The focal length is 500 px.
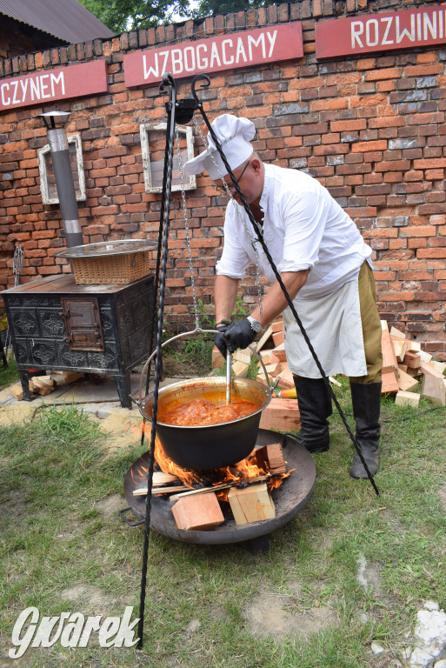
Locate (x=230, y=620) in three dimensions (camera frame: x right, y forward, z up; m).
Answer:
(0.04, 2.28, -1.30)

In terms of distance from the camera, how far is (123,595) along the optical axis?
98.0 inches

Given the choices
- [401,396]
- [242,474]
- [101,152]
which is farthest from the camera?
[101,152]

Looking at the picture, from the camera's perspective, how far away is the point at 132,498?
2.89 meters

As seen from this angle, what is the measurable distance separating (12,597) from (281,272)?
218 centimetres

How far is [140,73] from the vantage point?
5531mm

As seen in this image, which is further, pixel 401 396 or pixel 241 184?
pixel 401 396

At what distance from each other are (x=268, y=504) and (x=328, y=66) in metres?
4.44

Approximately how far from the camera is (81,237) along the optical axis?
5824 mm

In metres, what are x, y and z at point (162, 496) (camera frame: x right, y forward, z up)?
(-0.36, 2.96, -0.95)

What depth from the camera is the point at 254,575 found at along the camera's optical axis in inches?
101

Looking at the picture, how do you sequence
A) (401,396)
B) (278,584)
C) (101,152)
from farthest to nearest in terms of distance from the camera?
(101,152) → (401,396) → (278,584)

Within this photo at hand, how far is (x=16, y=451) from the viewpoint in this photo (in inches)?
161

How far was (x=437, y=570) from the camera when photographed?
248cm

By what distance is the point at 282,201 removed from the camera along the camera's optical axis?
2.87 metres

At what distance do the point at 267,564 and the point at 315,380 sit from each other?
1380 millimetres

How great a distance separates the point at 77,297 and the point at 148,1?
715 inches

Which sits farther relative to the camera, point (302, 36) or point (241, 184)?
point (302, 36)

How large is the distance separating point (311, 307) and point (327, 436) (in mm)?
1020

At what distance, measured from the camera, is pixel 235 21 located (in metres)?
5.21

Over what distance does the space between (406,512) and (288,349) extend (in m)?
1.32

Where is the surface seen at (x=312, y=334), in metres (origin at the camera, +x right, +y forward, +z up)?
(0.62, 3.46, 0.00)

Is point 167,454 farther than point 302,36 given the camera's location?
No
